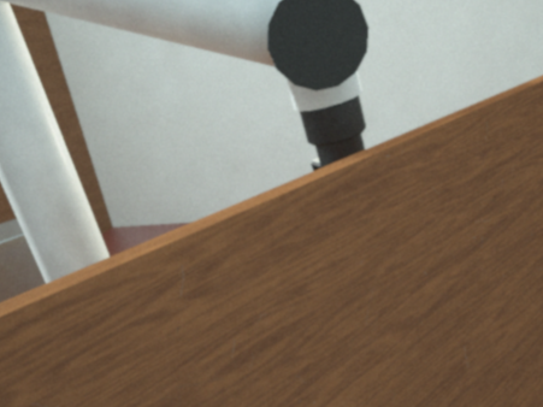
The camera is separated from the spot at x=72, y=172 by 64 cm.
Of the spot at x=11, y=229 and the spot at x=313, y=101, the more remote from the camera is the spot at x=11, y=229.
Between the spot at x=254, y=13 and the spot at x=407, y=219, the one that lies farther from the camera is the spot at x=254, y=13.
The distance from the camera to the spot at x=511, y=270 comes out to 61 cm.
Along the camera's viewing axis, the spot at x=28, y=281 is 189 cm out.
